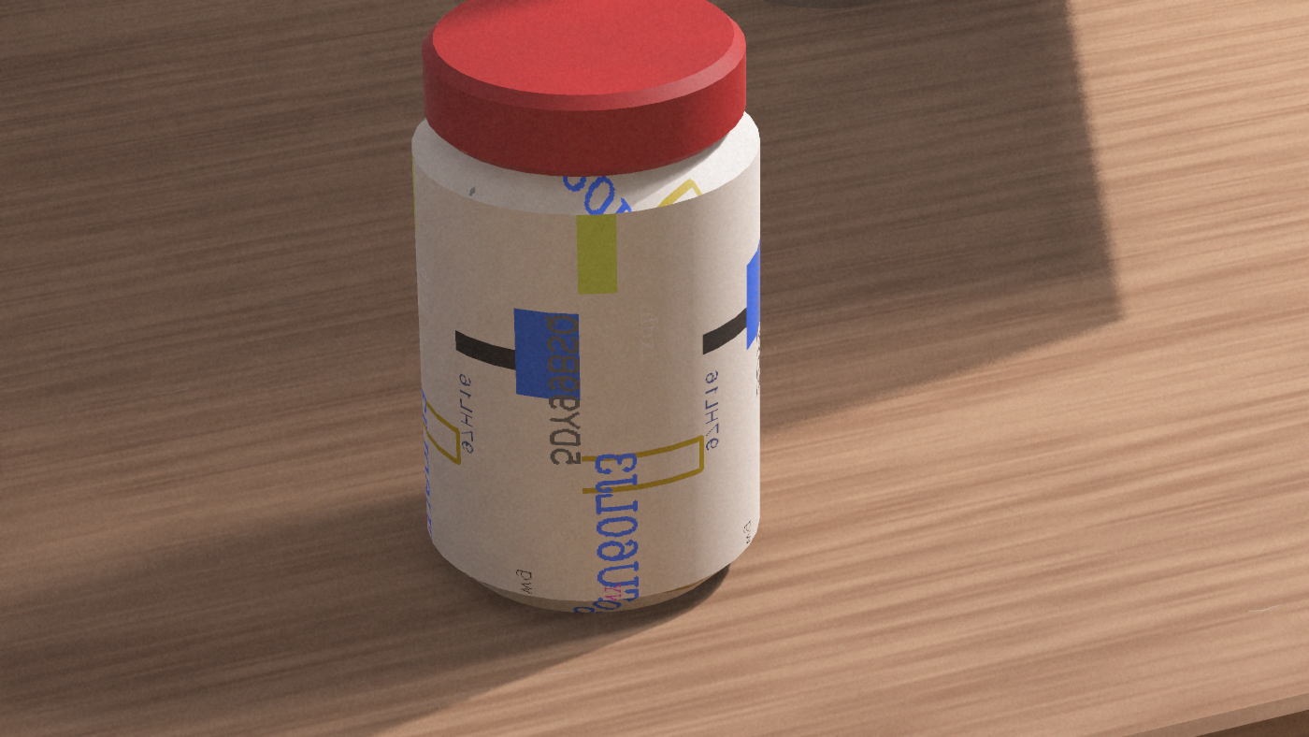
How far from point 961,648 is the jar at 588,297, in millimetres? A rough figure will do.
~92 millimetres.
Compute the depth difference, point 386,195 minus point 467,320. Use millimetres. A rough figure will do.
~182 millimetres.
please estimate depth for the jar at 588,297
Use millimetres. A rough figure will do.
~692 millimetres.
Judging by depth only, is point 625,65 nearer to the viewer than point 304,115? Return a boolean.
True
